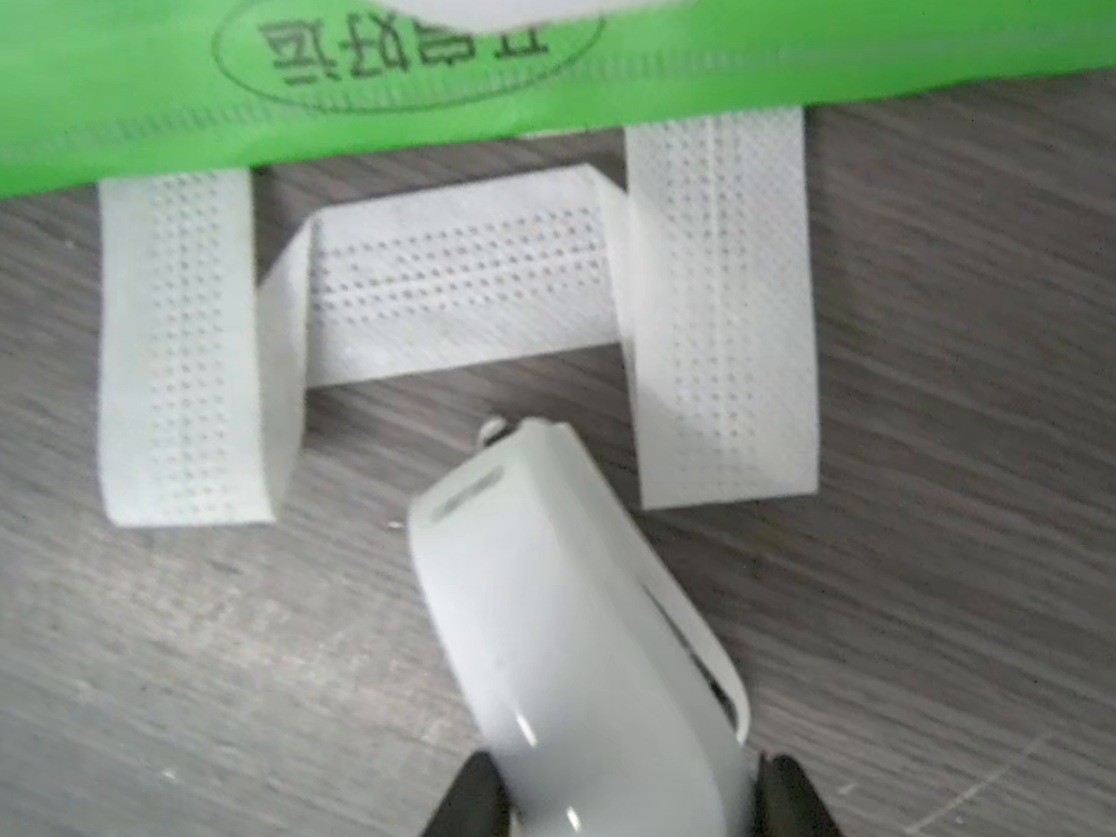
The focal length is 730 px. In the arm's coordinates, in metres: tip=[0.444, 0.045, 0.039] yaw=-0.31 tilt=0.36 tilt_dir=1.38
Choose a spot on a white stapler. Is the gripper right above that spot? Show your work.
White stapler: at (572, 685)
Spot straight below the gripper: (658, 789)
Error right in the picture ~ -0.010 m
Error up in the picture ~ 0.018 m
Picture right, in the arm's axes = (cos(yaw), sin(yaw)) = (cos(-0.31), sin(-0.31)) = (0.952, -0.305)
Picture up, in the arm's axes = (-sin(yaw), cos(yaw)) = (0.305, 0.952)
Move = error right * picture right + error up * picture up = -0.010 * (0.952, -0.305) + 0.018 * (0.305, 0.952) = (-0.004, 0.020) m
Target = tip + move = (0.444, 0.045) + (-0.004, 0.020) = (0.440, 0.065) m
Distance to move = sqrt((-0.004)**2 + 0.020**2) = 0.02040 m
Lined up (within 0.02 m)? 0.02040 >= 0.02, so no
